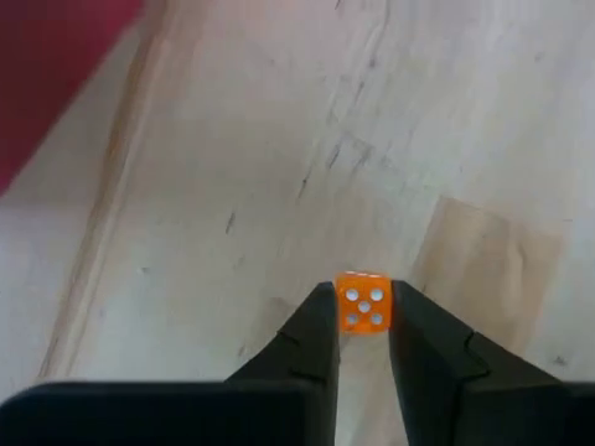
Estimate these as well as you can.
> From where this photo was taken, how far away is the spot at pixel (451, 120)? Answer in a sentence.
In camera coordinates, the spot at pixel (451, 120) has a depth of 12.2 cm.
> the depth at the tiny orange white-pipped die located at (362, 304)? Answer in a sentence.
The tiny orange white-pipped die located at (362, 304) appears at a camera distance of 10.3 cm.
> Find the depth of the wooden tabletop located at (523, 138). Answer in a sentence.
The camera's distance to the wooden tabletop located at (523, 138) comes out to 12.1 cm.
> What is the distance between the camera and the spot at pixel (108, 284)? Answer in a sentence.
The spot at pixel (108, 284) appears at a camera distance of 12.9 cm.
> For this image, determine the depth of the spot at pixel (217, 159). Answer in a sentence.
Relative to the camera, the spot at pixel (217, 159) sits at a depth of 12.6 cm.
